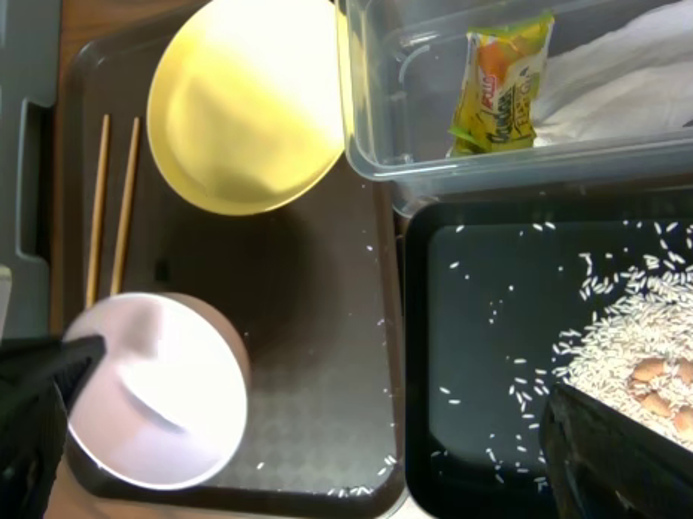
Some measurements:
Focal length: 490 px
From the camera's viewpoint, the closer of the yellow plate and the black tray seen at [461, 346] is the black tray.
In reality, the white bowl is 10.2 centimeters wide.
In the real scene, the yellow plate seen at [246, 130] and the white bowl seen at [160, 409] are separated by 21.8 centimeters, point to point.
